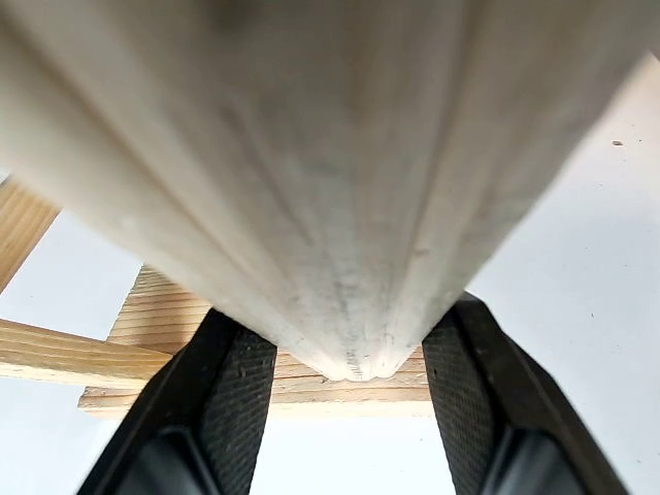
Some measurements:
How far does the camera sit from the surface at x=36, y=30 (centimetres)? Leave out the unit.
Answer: 3
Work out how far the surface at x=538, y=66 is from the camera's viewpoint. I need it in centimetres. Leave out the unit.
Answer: 3
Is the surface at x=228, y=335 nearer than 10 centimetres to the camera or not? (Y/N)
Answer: Y
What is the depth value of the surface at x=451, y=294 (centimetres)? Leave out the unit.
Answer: 6
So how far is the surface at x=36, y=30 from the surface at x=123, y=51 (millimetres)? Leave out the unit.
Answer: 8
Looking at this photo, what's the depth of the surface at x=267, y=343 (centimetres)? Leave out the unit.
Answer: 8
